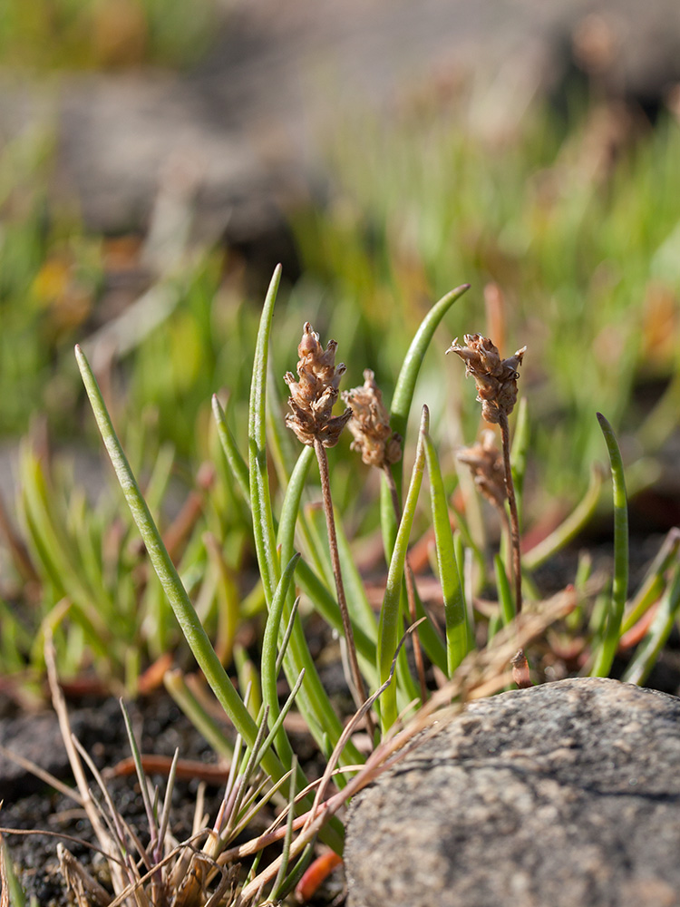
what is distance of the grass blade at x=170, y=575 to the camera
Use m. Leave out the unit. -> 0.138
what is distance of the thin brown stalk at x=338, y=580 to the camera
Use m. Leave out the unit. -> 0.145
what is distance of the point at x=319, y=425 to the camera
Use m. Leave out the unit. -> 0.134
